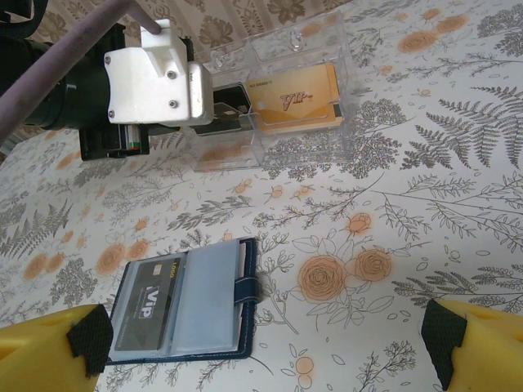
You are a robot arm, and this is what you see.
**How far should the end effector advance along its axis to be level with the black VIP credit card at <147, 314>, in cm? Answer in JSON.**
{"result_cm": 15.0}

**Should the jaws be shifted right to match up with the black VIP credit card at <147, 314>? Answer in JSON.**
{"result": false}

